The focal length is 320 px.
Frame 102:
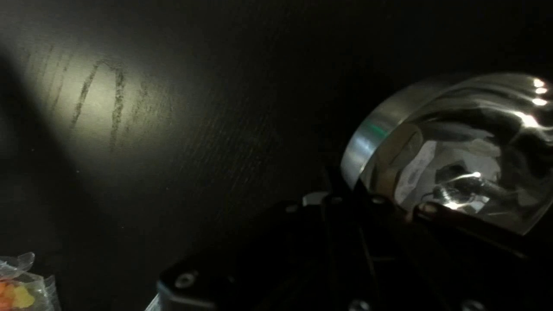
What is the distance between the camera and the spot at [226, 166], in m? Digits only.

0.325

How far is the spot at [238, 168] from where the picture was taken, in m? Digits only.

0.325

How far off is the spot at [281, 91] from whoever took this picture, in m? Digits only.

0.296

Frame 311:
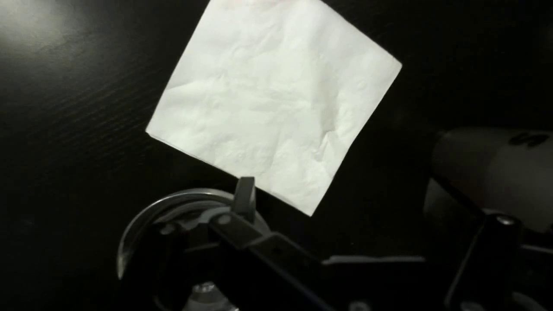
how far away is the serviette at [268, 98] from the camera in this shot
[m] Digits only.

0.274

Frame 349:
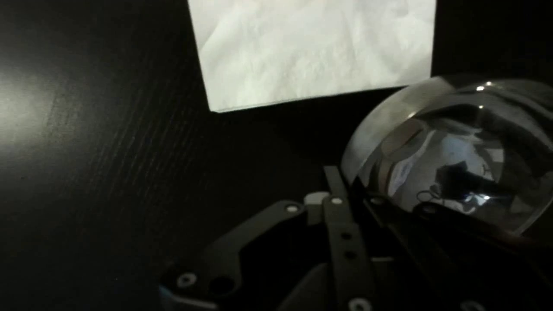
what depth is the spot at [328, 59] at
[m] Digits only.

0.227

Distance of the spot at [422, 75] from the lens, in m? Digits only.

0.243

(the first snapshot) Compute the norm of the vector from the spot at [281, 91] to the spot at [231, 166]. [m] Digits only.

0.092

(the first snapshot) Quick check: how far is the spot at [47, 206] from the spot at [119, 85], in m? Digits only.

0.172

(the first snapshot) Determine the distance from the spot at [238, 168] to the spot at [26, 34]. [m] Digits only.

0.234

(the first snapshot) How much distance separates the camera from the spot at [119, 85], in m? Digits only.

0.306

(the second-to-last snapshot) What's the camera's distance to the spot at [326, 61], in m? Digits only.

0.272

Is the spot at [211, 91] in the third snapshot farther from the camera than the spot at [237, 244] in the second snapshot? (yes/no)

yes

